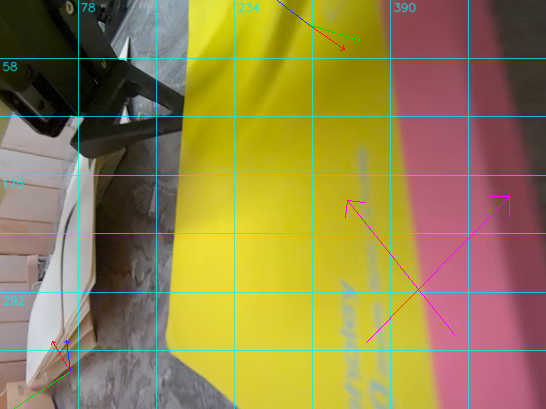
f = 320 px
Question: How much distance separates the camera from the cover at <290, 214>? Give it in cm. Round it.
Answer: 10cm

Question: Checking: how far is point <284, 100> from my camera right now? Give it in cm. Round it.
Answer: 11cm

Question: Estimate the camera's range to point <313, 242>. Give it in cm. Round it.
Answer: 9cm

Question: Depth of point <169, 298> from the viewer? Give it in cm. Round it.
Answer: 18cm

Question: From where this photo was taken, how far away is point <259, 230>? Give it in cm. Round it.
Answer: 11cm

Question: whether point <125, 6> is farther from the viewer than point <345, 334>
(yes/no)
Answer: Yes

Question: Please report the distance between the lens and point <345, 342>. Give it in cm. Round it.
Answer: 8cm

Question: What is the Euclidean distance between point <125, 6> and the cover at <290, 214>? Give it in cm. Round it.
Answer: 39cm

